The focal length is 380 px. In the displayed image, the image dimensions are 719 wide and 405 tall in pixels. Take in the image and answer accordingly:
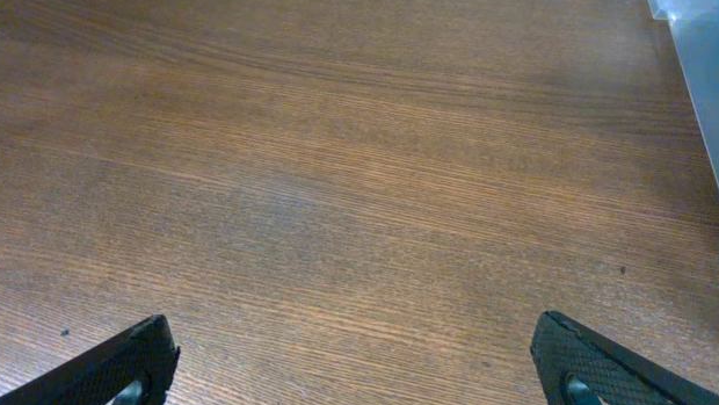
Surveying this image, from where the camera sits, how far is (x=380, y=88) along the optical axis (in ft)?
0.96

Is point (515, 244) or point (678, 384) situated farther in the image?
point (515, 244)

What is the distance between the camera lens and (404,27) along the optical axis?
321 millimetres

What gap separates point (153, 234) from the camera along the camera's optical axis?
0.24m

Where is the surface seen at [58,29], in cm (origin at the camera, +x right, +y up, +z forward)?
(-28.0, 16.1, 34.5)

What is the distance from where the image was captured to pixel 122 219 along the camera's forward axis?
0.25m

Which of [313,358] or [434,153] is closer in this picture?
[313,358]

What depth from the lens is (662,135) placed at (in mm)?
259

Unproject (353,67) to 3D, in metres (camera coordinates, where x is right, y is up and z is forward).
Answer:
(-0.005, 0.108, 0.302)

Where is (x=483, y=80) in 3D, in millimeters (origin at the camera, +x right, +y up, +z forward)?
(95, 94, 289)

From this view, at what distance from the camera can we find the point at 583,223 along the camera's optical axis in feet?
0.76

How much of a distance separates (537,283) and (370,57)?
0.21m

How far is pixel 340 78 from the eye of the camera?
0.30m

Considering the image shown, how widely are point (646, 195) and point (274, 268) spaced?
0.24 metres

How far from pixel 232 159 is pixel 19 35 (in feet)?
0.88

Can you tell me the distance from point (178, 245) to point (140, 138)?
0.10m

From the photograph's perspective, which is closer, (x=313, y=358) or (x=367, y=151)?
(x=313, y=358)

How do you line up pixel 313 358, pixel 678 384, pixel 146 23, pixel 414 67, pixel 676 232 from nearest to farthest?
pixel 678 384 → pixel 313 358 → pixel 676 232 → pixel 414 67 → pixel 146 23

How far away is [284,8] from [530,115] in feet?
0.77

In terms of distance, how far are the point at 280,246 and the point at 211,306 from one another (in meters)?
0.05

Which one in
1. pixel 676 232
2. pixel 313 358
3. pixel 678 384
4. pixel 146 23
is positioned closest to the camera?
pixel 678 384

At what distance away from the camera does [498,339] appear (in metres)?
0.20

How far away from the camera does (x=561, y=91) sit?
0.922 ft
